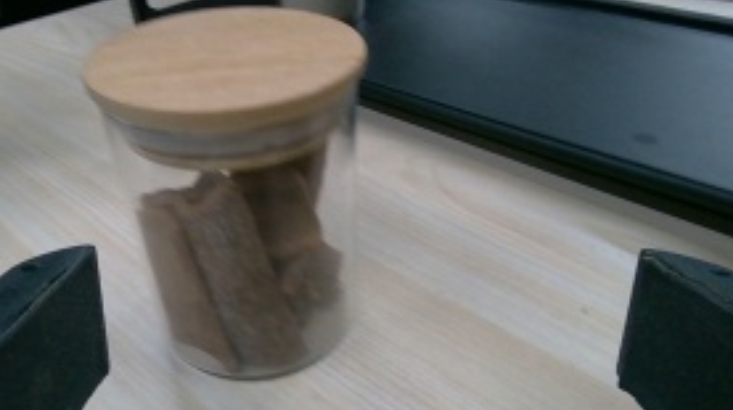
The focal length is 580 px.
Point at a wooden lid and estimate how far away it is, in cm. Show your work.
Position in the image: (234, 67)
Endpoints: (86, 70), (361, 70)
Size in pixels = 361 - 86 = 275 px
Real size: about 6.3 cm
Depth = focal length * real size / size in pixels = 580 * 6.3 / 275 = 13.3 cm
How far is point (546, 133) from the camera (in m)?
0.255
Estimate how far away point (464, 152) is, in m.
0.267
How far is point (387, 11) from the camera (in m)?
0.397
